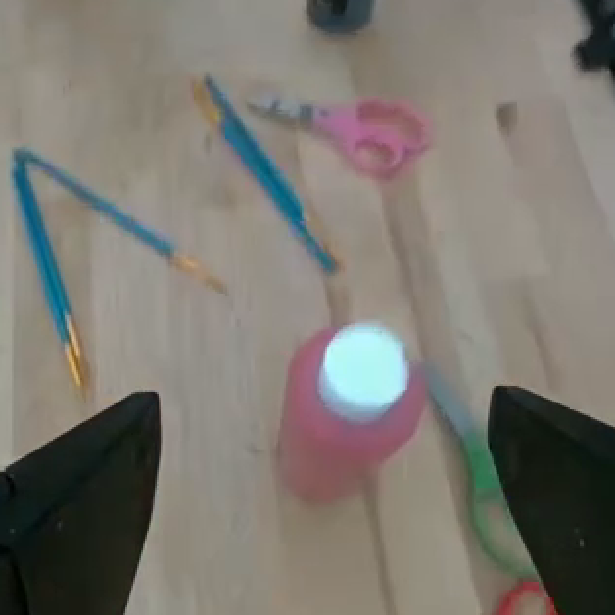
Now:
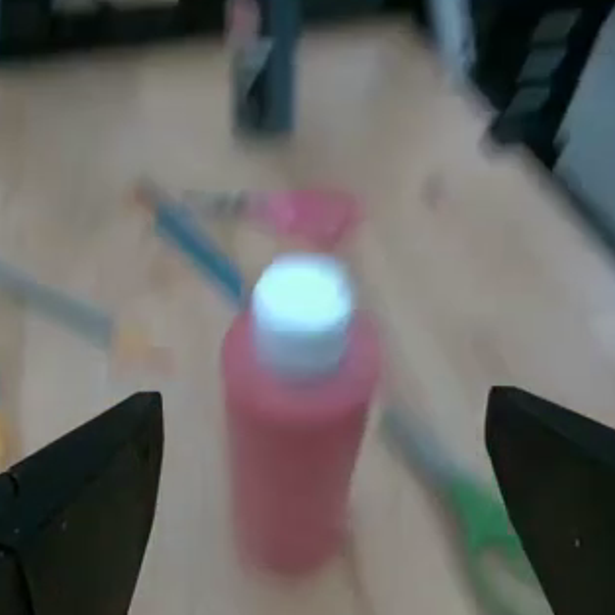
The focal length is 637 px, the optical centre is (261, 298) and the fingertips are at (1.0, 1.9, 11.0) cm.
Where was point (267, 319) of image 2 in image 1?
[332, 380]
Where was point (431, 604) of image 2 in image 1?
[432, 539]
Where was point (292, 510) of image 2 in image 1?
[329, 482]
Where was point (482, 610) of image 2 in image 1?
[476, 548]
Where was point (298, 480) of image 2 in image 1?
[338, 475]
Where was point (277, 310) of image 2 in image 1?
[340, 380]
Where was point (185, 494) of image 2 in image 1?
[230, 407]
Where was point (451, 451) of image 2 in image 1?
[467, 409]
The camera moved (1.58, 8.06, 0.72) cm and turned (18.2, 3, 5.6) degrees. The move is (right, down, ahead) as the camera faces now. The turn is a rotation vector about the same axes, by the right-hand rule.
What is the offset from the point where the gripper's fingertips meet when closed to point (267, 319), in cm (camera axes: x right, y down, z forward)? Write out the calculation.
Match in image 1: (332, 380)
Lens distortion: small
Corrected for the turn = (332, 380) rotated by (-18.2, -3, -5.6) degrees = (322, 594)
Shift in y = 594 − 319 = 275 px
Pixels from centre = 594 − 298 = 296 px
Depth = (focal length × move down − pixels from centre × move ahead) / shift = (637 × 8.06 − 296 × 0.72) / 275 = (5134.22 − 213.12) / 275 = 4921.1 / 275 = 17.9 cm
Right of the camera = (x − centre x) × depth / focal length = (267 − 261) × 17.9 / 637 = 0.2 cm
Down from the camera = (y − centre y) × depth / focal length = (319 − 298) × 17.9 / 637 = 0.6 cm
Offset = (right, down, depth) − fingertips = (0.2, 0.6, 17.9) − (1.0, 1.9, 11.0) = (-0.8, -1.3, 6.9) cm
Between the fingers? no
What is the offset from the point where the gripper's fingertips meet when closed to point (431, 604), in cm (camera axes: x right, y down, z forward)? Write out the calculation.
Match in image 1: (432, 539)
Lens distortion: small
Corrected for the turn = (432, 539) rotated by (-18.2, -3, -5.6) degrees = (464, 784)
Shift in y = 784 − 604 = 180 px
Pixels from centre = 784 − 298 = 486 px
Depth = (focal length × move down − pixels from centre × move ahead) / shift = (637 × 8.06 − 486 × 0.72) / 180 = (5134.22 − 349.92) / 180 = 4784.3 / 180 = 26.6 cm
Right of the camera ≈ 7.2 cm
Down from the camera ≈ 12.9 cm
Offset = (right, down, depth) − fingertips = (7.2, 12.9, 26.6) − (1.0, 1.9, 11.0) = (6.2, 11.0, 15.6) cm
Between the fingers? no
